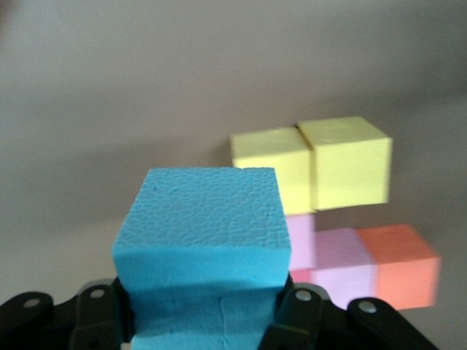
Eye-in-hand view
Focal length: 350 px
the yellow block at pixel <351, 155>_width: 6.5 cm
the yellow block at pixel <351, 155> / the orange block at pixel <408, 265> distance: 13.9 cm
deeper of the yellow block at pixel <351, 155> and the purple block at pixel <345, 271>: the purple block
